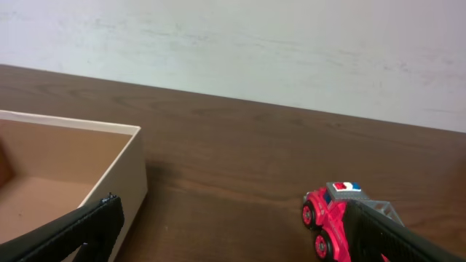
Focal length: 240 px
> To center the gripper on the truck at (329, 217), go left or right? Answer in a sentence.
The answer is right.
> How far should the fingers shift up or down, in the wrist frame, to be in line with the truck at (329, 217)? Tell me briefly.
Around 12.0 centimeters down, I think.
> How far ahead of your fingertips is the truck at (329, 217), counting only the way the gripper faces? Tell me briefly.
12.0 centimeters or so.
